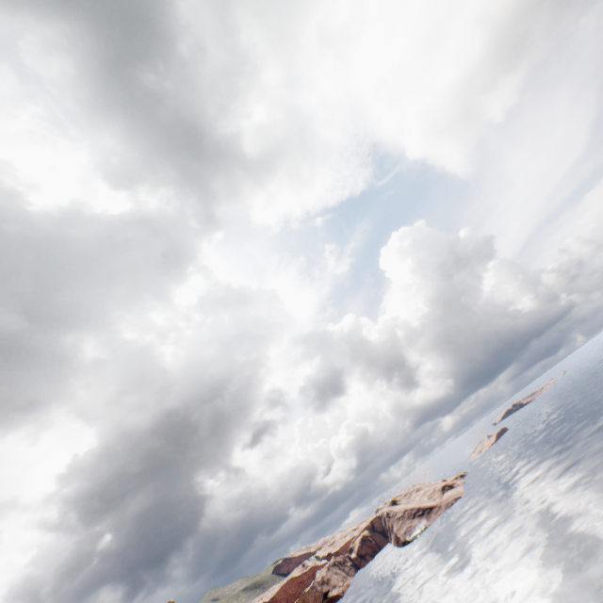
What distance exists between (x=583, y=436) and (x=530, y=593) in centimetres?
5731

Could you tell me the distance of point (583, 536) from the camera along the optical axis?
41750 mm

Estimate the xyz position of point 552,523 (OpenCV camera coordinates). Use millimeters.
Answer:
(41979, 37096, 50406)

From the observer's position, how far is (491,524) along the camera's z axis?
67.9 meters

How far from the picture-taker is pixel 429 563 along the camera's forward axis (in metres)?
72.5

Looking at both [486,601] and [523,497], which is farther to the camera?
[523,497]

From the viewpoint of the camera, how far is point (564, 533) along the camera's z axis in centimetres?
4541

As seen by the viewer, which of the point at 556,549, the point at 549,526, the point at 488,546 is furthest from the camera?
the point at 488,546

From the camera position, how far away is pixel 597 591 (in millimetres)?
32125

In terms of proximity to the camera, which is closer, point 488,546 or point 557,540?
point 557,540

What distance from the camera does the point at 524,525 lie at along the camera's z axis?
186 feet

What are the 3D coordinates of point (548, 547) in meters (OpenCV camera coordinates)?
(36.86, 36.72, 44.94)

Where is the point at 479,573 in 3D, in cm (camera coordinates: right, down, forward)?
(3085, 4722, 5238)

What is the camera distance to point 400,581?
2945 inches

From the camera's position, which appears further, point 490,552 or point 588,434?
point 588,434

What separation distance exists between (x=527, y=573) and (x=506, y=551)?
11.0 meters

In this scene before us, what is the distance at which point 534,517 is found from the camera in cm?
5653

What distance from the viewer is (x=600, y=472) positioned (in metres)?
54.5

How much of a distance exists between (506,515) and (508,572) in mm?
24391

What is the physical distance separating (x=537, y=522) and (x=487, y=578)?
14154 millimetres

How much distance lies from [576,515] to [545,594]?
1728 cm

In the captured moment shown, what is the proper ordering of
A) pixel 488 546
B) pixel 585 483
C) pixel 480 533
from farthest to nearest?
pixel 480 533, pixel 488 546, pixel 585 483

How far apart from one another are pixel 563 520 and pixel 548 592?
17.1m
